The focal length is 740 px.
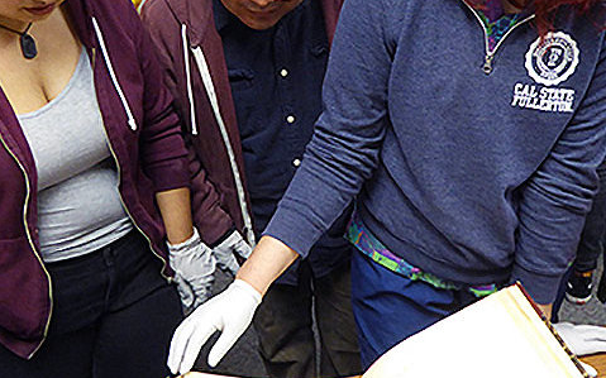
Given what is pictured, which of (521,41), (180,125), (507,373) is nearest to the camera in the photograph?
(507,373)

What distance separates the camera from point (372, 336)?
115 cm

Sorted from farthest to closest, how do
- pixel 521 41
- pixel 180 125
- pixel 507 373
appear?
pixel 180 125 → pixel 521 41 → pixel 507 373

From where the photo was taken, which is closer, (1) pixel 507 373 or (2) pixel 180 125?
(1) pixel 507 373

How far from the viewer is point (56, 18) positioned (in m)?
1.09

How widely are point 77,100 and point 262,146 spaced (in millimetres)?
365

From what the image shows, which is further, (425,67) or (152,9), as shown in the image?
(152,9)

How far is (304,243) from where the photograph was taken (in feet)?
3.13

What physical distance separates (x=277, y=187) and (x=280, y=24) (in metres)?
0.30

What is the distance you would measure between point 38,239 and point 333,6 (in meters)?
0.61

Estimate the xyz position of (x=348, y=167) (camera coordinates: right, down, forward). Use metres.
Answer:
(0.06, -0.03, 0.99)

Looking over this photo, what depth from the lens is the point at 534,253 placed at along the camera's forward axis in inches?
38.7

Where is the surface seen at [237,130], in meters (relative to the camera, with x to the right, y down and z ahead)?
(-0.11, -0.10, 1.31)

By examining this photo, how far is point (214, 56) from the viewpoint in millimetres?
1261

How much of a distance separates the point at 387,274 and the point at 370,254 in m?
0.04

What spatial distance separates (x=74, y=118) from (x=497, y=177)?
590mm

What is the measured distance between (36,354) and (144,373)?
6.8 inches

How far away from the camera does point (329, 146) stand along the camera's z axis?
3.22 feet

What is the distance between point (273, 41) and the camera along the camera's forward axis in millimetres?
1293

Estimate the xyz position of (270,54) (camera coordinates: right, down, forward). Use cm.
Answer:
(-6, -23, 130)

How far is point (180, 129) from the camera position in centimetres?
126

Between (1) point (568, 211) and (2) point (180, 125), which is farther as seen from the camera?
(2) point (180, 125)

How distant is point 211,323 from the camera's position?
0.92 m
